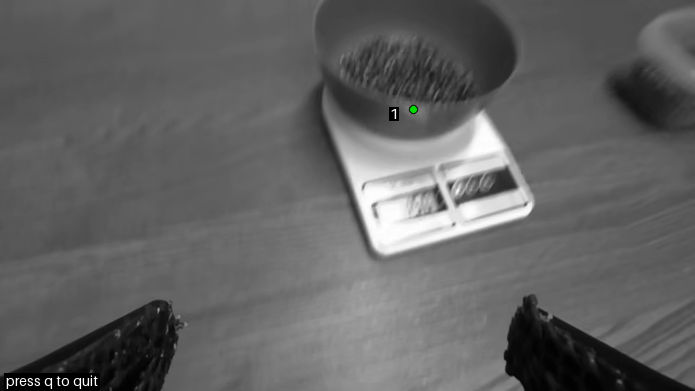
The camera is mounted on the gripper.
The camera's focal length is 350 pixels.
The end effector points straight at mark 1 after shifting 4cm right and 2cm up.
